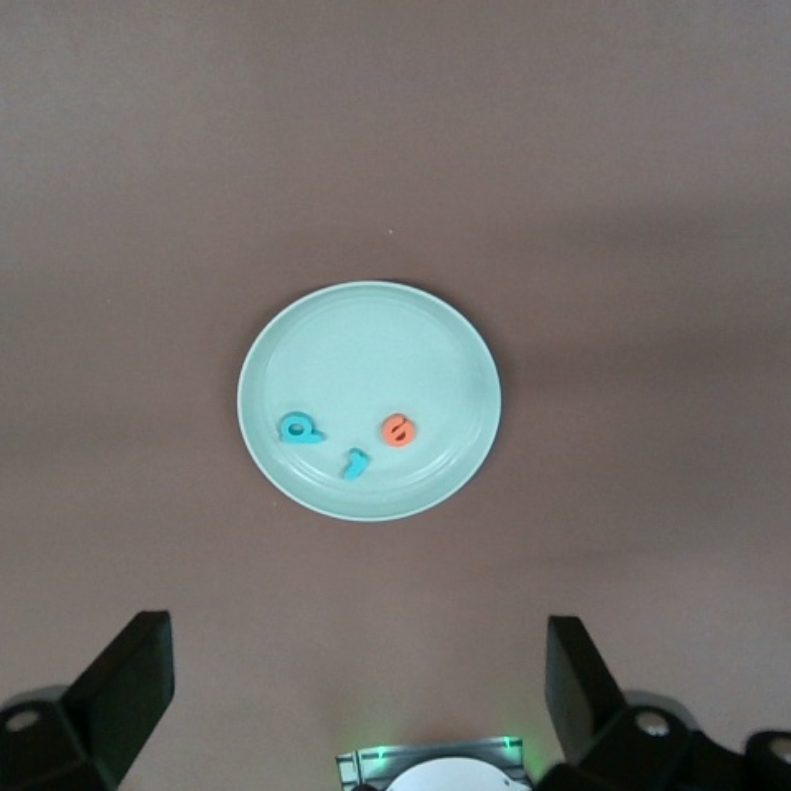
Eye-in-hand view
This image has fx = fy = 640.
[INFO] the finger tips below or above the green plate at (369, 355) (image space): below
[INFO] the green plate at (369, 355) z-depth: 48.8 centimetres
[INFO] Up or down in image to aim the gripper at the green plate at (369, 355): up
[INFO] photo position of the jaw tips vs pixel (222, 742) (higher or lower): higher
